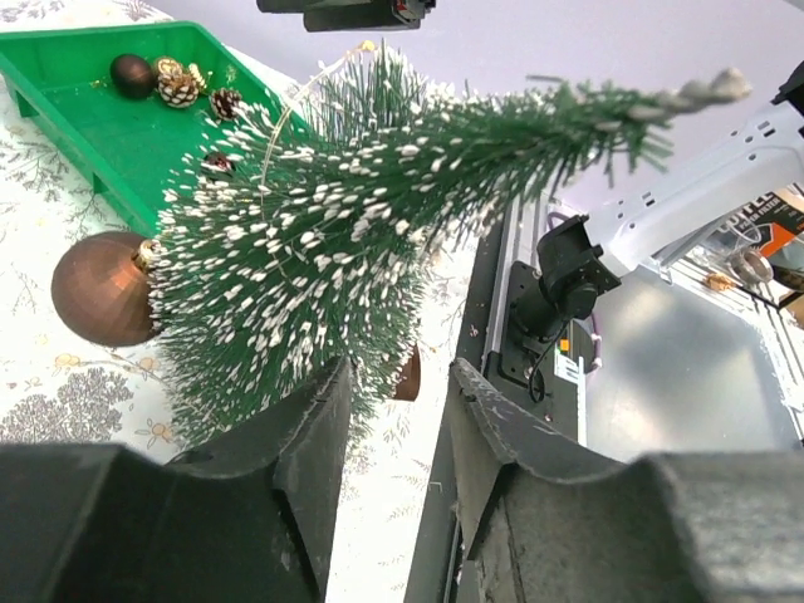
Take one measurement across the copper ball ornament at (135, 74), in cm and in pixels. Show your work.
Actual size ≈ 4.5 cm
Opposite edges: (114, 85), (149, 68)
Apparent size = √((149 − 114)² + (85 − 68)²) = 39 px
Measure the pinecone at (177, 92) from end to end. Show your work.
Actual size ≈ 4.1 cm
Opposite edges: (177, 73), (177, 107)
Apparent size = 107 − 73 = 34 px
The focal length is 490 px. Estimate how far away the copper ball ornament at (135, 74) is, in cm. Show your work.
Depth = focal length × actual size ÷ apparent size = 490 × 4.5 ÷ 39 = 56.5 cm
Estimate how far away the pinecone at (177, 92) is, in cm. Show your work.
Depth = focal length × actual size ÷ apparent size = 490 × 4.1 ÷ 34 = 59.1 cm
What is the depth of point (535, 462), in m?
0.072
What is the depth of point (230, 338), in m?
0.209
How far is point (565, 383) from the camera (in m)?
0.589
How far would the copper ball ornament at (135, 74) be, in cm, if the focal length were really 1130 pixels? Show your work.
Depth = focal length × actual size ÷ apparent size = 1130 × 4.5 ÷ 39 = 130.4 cm
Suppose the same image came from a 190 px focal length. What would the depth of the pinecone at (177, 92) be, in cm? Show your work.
Depth = focal length × actual size ÷ apparent size = 190 × 4.1 ÷ 34 = 22.9 cm
